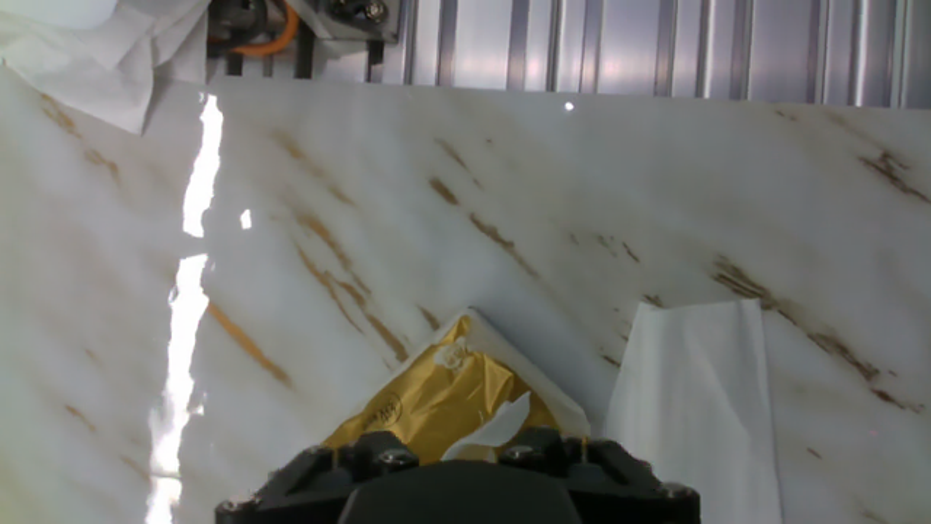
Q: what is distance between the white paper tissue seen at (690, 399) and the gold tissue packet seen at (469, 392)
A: 4.6 inches.
